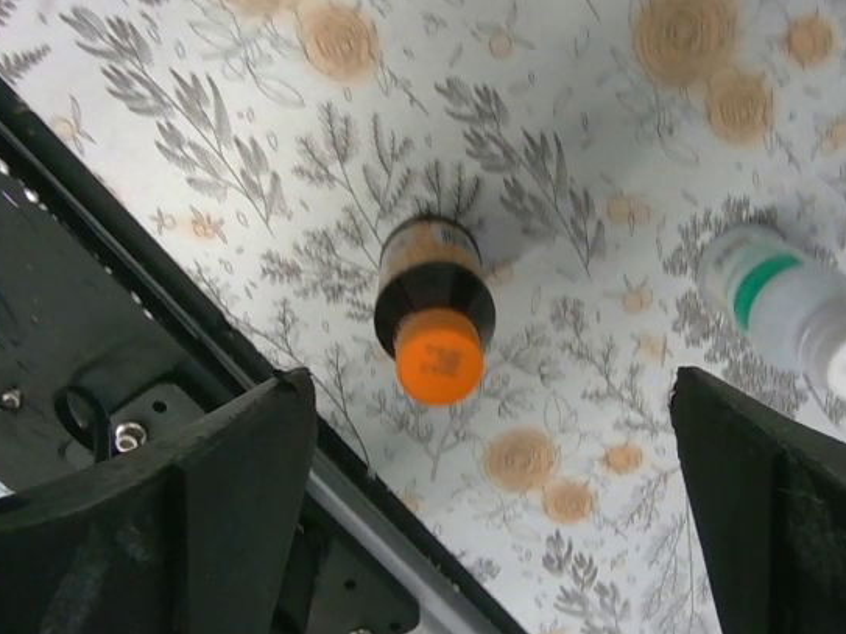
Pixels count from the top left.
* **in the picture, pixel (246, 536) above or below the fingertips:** Below
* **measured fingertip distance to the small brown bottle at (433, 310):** 7.8 cm
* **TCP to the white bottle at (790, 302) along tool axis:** 8.0 cm
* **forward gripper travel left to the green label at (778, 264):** 10.2 cm
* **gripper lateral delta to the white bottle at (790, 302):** Right by 11.2 cm
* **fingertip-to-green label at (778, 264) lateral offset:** Right by 11.5 cm
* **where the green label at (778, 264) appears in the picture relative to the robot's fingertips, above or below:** Above
